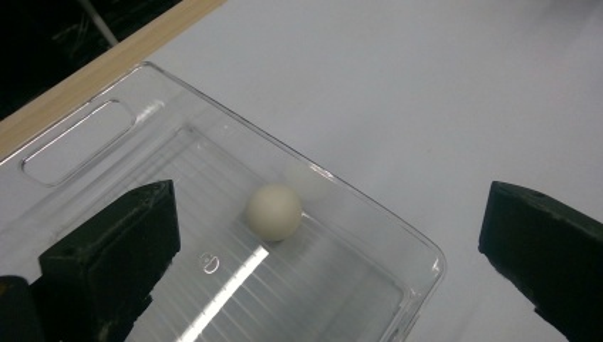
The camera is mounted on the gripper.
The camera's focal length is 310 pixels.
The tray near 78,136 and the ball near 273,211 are 0.234 m apart.
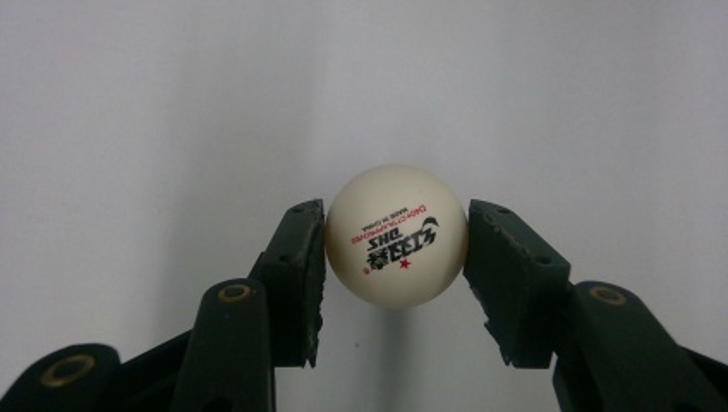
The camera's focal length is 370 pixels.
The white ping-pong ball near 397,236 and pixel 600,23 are 0.147 m apart.
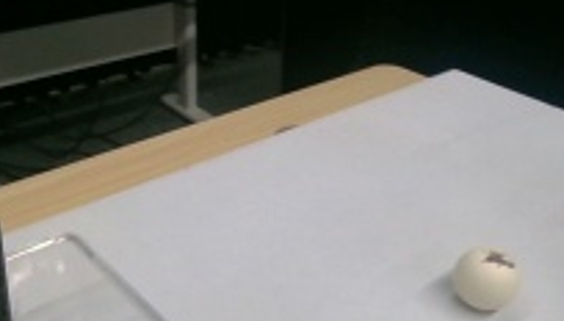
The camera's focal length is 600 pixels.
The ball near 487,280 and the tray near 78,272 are 0.241 m apart.
